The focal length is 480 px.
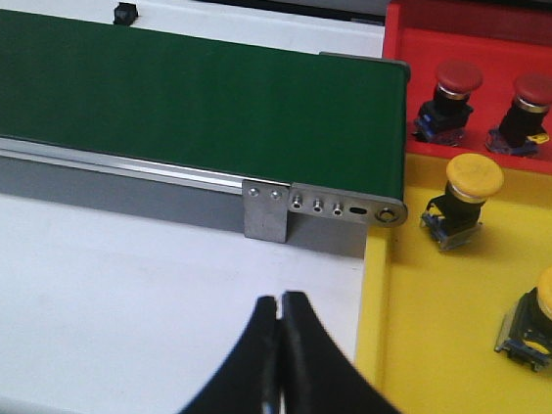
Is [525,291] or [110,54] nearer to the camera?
[525,291]

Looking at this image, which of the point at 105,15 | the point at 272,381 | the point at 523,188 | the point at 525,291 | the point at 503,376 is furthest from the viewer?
the point at 105,15

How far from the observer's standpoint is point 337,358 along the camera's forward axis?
8.4cm

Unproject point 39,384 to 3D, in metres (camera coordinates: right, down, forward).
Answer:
(-0.150, 0.112, 0.311)

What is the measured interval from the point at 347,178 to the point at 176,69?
175mm

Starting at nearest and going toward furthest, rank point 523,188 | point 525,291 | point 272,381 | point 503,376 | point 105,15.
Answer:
1. point 272,381
2. point 503,376
3. point 525,291
4. point 523,188
5. point 105,15

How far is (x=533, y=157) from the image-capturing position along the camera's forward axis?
17.28 inches

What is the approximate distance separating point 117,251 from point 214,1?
371 mm

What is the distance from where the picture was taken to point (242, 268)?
36.6 cm

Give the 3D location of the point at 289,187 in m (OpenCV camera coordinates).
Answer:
(0.009, -0.013, 0.326)

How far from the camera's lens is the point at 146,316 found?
341mm

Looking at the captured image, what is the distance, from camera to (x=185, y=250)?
375 mm

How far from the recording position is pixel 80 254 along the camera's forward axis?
370mm

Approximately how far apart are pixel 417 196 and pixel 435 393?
163 millimetres

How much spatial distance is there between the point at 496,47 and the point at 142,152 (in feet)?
1.387

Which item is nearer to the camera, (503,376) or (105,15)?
(503,376)

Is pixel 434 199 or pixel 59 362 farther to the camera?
pixel 434 199

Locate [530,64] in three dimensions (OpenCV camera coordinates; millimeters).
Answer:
(278, -156, 527)

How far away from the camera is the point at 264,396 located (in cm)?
7.4

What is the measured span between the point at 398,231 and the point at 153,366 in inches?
8.22

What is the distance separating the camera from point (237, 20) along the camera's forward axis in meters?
0.579

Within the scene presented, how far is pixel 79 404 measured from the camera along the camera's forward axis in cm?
30.4

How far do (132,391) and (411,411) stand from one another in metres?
0.176
